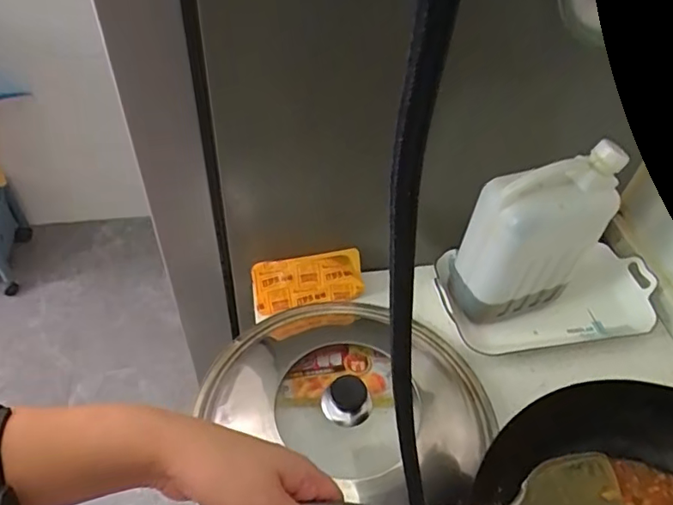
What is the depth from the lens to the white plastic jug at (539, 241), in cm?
66.5
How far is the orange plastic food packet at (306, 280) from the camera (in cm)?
73.7
